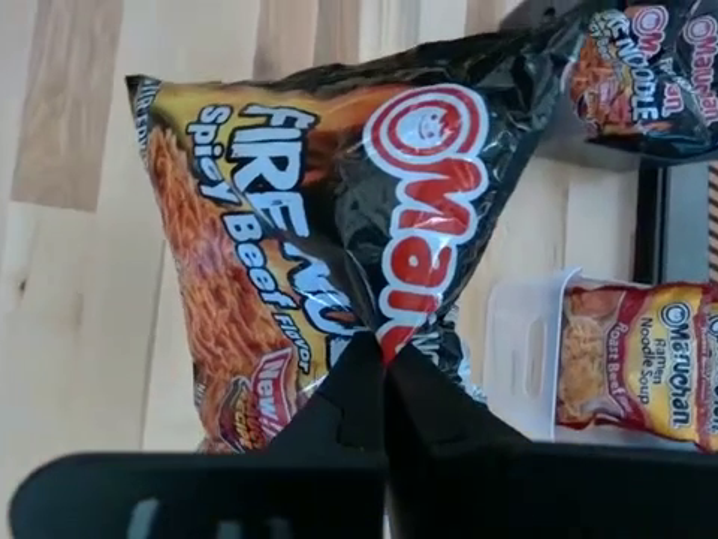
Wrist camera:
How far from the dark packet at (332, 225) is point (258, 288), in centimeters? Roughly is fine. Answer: Around 3 centimeters, point to point.
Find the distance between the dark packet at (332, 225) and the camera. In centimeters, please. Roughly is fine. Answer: It's 10 centimeters away.
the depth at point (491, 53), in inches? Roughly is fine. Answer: That's 4 inches.
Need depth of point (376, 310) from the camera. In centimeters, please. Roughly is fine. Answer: I'd estimate 10 centimeters.
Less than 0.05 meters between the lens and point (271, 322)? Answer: no
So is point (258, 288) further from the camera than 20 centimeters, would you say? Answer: no
